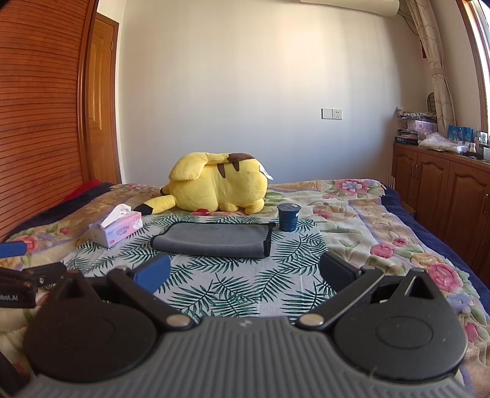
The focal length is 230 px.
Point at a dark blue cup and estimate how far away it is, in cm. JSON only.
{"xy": [288, 210], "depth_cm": 61.9}
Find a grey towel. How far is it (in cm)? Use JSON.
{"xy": [242, 241], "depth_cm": 55.9}
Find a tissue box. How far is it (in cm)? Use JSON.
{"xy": [125, 226], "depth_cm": 58.7}
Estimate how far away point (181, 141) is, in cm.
185.9
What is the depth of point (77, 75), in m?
0.774
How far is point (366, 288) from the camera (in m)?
0.069
